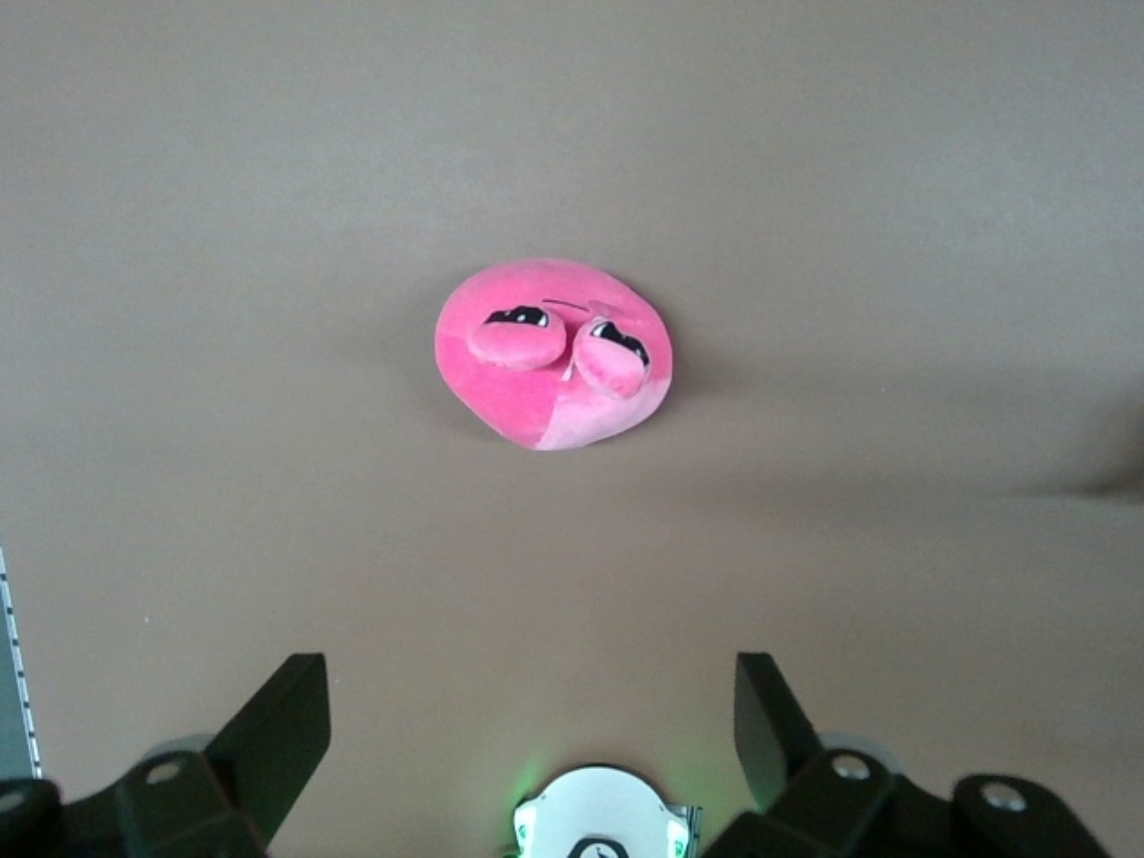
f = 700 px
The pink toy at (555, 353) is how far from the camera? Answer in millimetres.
435
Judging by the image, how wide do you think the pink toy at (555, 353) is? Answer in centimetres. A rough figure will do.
18
